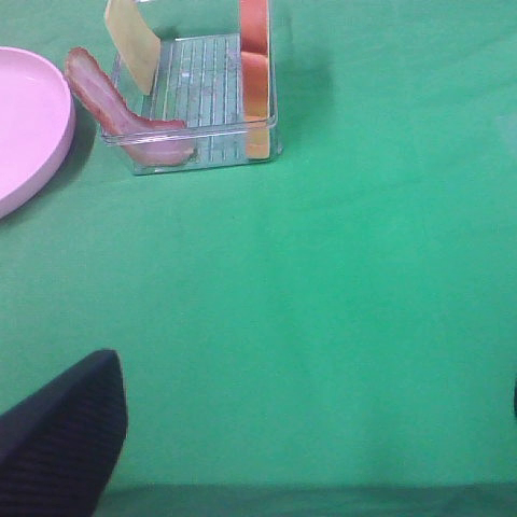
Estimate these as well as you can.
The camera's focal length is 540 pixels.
Operator: How far the fingers are from the bacon strip seen at (93, 86)?
Robot: Around 34.1cm to the bacon strip seen at (93, 86).
